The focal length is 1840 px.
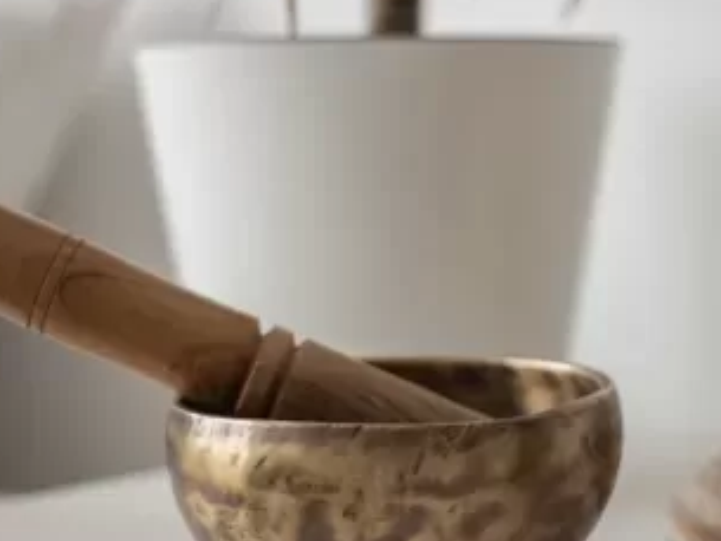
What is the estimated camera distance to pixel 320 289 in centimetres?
80

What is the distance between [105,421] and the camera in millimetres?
1181

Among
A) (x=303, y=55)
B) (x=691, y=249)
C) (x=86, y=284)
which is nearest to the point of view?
(x=86, y=284)

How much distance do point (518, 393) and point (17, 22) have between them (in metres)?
0.50

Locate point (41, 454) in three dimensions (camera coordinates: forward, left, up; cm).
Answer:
(122, 21, -12)

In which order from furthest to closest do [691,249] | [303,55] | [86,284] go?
[691,249]
[303,55]
[86,284]

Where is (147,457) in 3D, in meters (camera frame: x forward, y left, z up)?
(1.15, 0.13, -0.11)

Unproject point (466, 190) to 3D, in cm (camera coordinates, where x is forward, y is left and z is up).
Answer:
(79, -5, 3)

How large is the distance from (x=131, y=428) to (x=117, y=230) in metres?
0.12

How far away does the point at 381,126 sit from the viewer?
2.53 ft

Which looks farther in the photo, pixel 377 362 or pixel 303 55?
pixel 303 55

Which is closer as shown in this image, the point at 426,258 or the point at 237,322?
the point at 237,322

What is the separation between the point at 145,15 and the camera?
1145 millimetres

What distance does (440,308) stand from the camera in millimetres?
798

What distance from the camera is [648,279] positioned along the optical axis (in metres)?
0.95

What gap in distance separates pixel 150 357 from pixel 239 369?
0.03 metres

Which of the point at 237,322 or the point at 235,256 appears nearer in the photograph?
the point at 237,322

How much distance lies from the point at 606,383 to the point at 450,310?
0.22 meters

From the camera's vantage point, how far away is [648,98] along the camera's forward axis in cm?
94

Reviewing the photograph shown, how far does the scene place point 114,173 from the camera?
116cm

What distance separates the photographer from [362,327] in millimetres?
797

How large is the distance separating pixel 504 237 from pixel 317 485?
12.0 inches

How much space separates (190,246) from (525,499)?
34 cm
